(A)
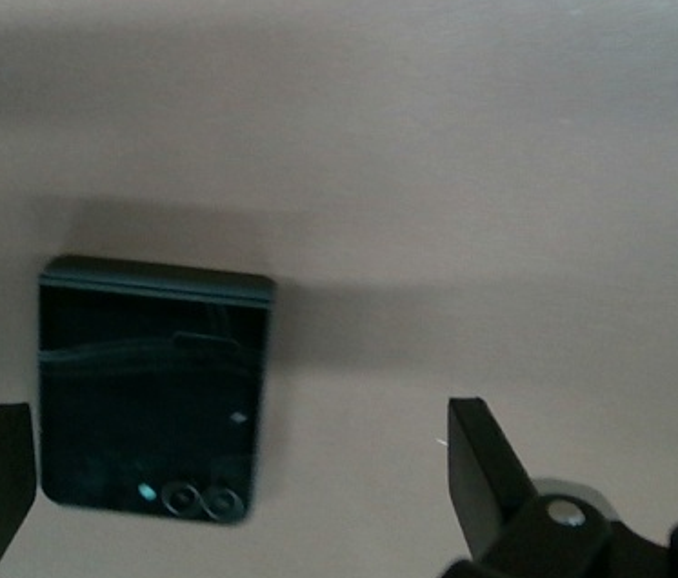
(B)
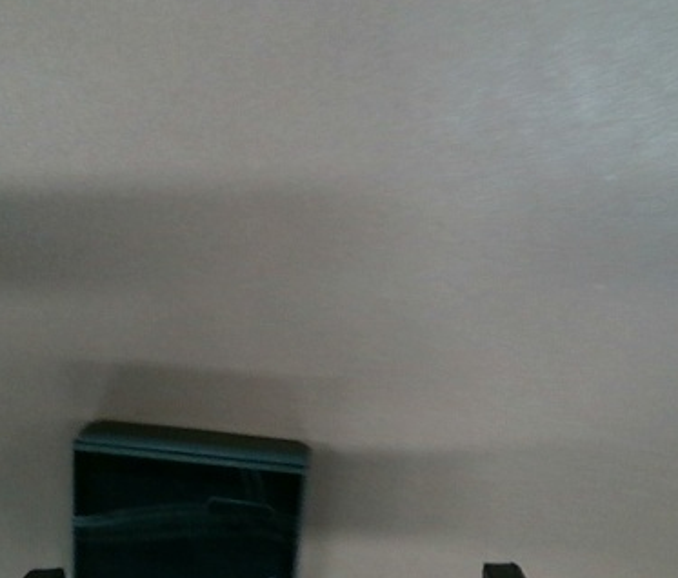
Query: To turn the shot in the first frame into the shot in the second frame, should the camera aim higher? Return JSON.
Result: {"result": "yes"}
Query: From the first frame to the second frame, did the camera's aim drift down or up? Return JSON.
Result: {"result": "up"}
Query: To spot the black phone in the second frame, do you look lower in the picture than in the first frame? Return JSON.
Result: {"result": "yes"}
